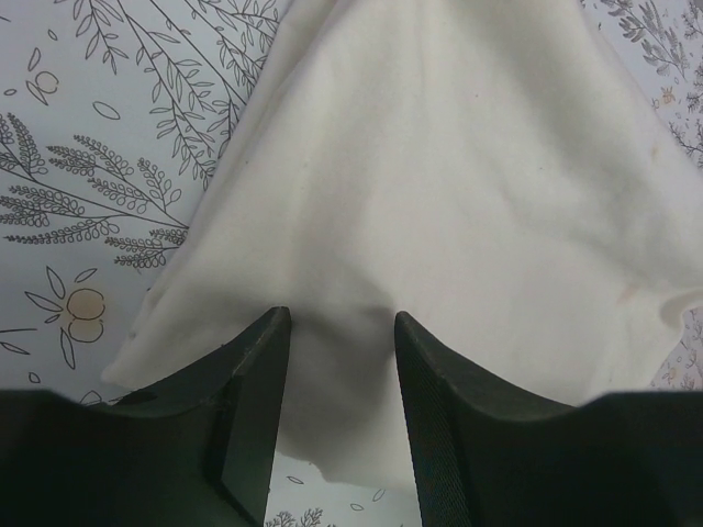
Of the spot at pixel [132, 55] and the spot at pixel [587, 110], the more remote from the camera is the spot at pixel [587, 110].
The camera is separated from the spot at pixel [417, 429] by 9.7 centimetres.
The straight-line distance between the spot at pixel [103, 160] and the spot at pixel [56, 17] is 4.2 centimetres.
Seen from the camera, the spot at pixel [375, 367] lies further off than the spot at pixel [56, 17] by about 4.6 centimetres.
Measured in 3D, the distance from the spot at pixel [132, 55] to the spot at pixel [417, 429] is 14.0 centimetres.
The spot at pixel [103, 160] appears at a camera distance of 13.5 centimetres.
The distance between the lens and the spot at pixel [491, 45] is 17.1 centimetres.
